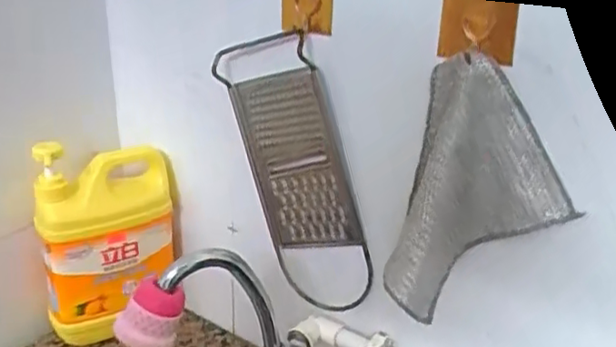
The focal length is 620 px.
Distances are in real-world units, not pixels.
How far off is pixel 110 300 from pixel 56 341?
0.097 m

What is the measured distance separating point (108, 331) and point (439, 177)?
0.439 m

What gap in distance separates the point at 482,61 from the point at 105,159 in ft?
1.299

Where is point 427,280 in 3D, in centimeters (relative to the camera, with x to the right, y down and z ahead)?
(9.9, 8.8, 51.4)

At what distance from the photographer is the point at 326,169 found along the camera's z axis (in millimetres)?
592

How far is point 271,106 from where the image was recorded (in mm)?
596

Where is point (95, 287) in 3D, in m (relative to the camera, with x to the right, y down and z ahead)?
(-0.232, 0.125, 0.681)

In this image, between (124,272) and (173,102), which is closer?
(124,272)

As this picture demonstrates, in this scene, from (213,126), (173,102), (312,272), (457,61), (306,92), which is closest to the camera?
(457,61)

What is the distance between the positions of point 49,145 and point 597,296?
54.8cm

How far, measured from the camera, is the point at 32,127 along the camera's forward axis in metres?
0.671

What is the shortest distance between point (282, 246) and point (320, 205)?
0.071 meters

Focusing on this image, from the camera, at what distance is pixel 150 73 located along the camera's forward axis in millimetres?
659

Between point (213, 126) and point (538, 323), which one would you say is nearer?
point (538, 323)

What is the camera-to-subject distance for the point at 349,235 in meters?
0.606

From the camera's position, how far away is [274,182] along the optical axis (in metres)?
0.626

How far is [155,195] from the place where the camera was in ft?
2.264

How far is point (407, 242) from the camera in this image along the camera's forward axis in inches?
20.15

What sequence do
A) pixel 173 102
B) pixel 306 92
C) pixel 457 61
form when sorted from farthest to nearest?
pixel 173 102 > pixel 306 92 > pixel 457 61

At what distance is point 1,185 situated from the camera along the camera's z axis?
681 mm

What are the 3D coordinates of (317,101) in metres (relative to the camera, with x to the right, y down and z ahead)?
(0.009, -0.066, 0.568)

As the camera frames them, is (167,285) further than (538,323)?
No

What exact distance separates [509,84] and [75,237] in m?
0.455
